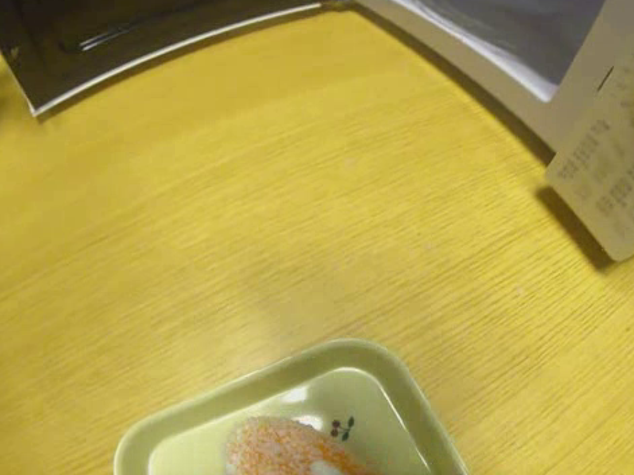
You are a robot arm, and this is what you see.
| camera range to pixel (86, 302) | 22.4 cm. |
| pixel (405, 213) camera range | 25.7 cm. |
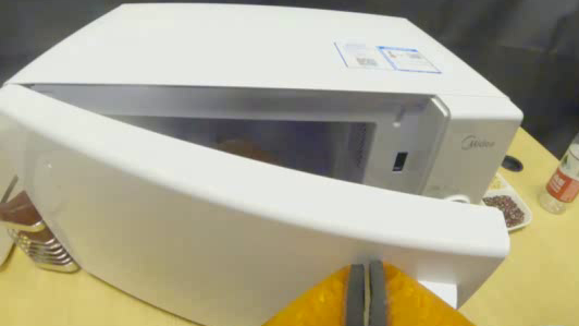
| camera range to pixel (477, 125) | 23.7 cm. |
| pixel (385, 242) camera range | 13.2 cm. |
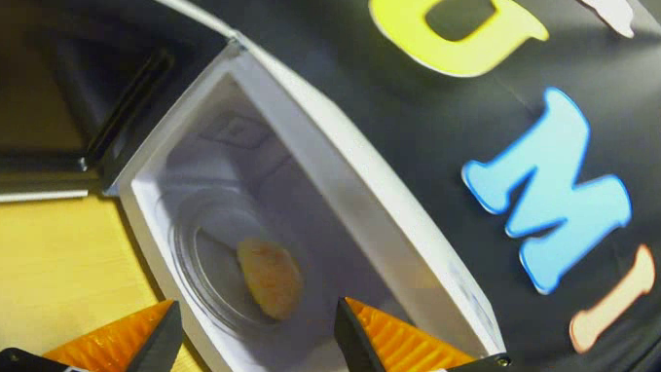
| camera range to pixel (240, 334) | 26.8 cm. |
| pixel (249, 346) camera range | 26.3 cm. |
